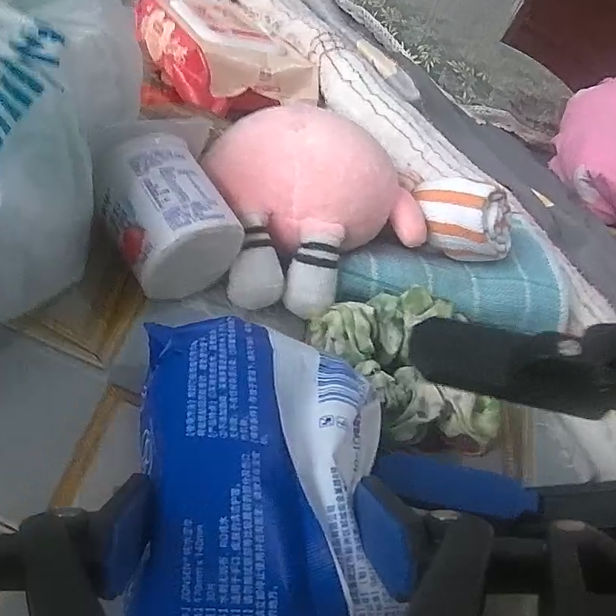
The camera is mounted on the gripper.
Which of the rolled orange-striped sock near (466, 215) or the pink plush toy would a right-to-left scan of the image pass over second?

the pink plush toy

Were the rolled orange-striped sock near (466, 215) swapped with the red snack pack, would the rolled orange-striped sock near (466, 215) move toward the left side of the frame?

yes

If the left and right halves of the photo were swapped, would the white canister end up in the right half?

yes

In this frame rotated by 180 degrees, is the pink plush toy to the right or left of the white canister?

left

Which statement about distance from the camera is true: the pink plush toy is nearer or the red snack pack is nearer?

the pink plush toy is nearer

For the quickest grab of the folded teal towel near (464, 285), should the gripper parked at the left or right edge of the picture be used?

right

